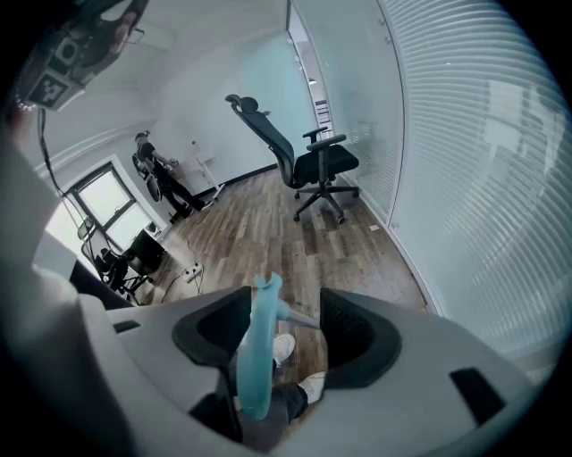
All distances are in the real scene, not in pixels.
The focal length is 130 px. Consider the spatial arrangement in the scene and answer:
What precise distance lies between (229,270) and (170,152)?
3.069 meters

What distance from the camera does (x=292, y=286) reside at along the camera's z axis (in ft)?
2.731

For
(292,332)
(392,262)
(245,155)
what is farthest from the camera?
(245,155)

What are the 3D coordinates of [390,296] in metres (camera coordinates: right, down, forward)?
(0.570, 0.394, 0.583)

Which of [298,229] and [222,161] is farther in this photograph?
[222,161]

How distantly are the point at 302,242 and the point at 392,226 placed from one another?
27.01 inches

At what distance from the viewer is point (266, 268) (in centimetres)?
100.4

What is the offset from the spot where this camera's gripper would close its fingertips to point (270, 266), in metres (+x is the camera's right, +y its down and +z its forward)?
(-0.118, 0.264, 0.903)

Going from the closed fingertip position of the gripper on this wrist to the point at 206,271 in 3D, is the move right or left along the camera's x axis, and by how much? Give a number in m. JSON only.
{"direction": "left", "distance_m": 0.774}

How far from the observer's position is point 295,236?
1.154 meters

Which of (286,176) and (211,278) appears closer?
(286,176)

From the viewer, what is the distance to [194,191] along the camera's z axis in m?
2.965

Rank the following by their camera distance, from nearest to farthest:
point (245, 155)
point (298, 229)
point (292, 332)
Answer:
point (292, 332) → point (298, 229) → point (245, 155)

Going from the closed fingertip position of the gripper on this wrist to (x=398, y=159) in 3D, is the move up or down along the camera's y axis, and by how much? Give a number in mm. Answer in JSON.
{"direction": "up", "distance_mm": 417}

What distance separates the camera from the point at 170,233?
85.08 inches

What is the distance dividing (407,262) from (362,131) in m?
0.985

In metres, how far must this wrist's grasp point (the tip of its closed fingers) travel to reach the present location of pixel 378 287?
0.818

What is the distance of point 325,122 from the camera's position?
2248 mm

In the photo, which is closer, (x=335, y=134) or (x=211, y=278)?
(x=211, y=278)

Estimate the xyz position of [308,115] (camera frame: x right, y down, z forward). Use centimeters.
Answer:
(39.0, -193.0, 196.4)

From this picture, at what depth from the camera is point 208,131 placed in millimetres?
2071

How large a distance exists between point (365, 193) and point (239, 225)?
1410mm

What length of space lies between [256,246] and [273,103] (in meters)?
2.344

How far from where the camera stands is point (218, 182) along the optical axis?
9.319 ft

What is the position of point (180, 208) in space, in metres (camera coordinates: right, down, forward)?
(-2.131, -0.340, 2.281)

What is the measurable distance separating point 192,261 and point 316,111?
2964mm

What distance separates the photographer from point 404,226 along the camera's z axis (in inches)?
26.33
